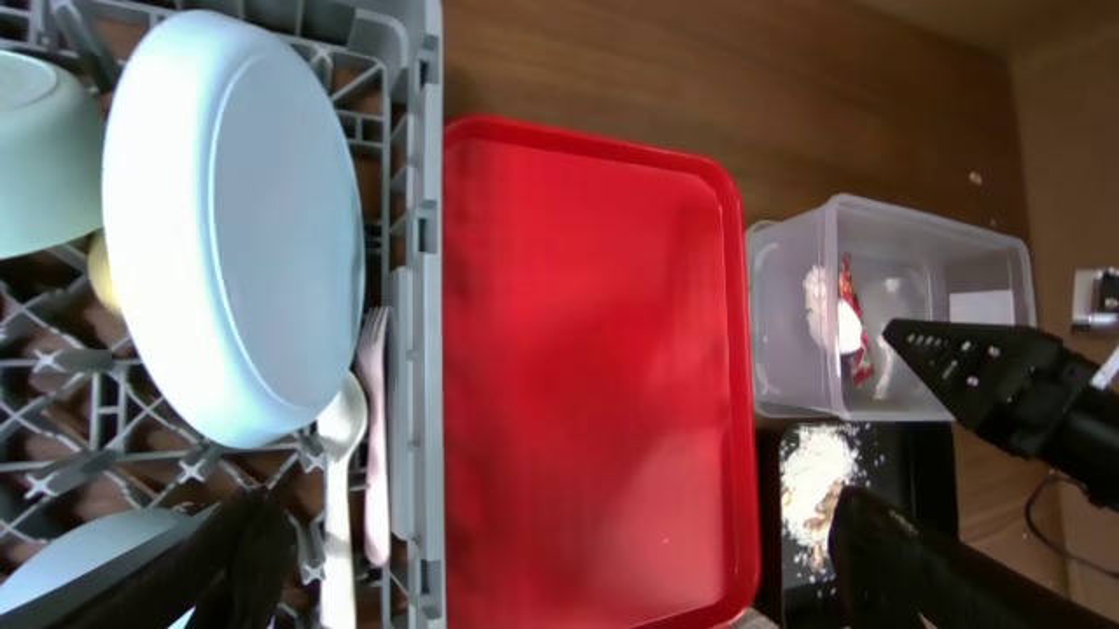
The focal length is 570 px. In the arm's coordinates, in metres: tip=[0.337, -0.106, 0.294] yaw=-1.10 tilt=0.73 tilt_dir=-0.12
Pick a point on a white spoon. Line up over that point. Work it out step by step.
White spoon: pixel (343, 418)
Spot straight below the gripper: (356, 424)
Gap right in the picture ≈ -0.006 m
Gap up in the picture ≈ 0.003 m
Picture right, in the arm's axes = (cos(yaw), sin(yaw)) = (cos(-1.10), sin(-1.10)) = (0.454, -0.891)
Picture up, in the arm's axes = (-sin(yaw), cos(yaw)) = (0.891, 0.454)
Move = gap right × picture right + gap up × picture up = -0.006 × (0.454, -0.891) + 0.003 × (0.891, 0.454) = (0.000, 0.007) m
Goal = tip + move = (0.337, -0.106) + (0.000, 0.007) = (0.337, -0.099) m
Distance to move = √(0.000² + 0.007²) = 0.007 m
Lined up before moving (within 0.02 m)? 0.007 < 0.02, so yes
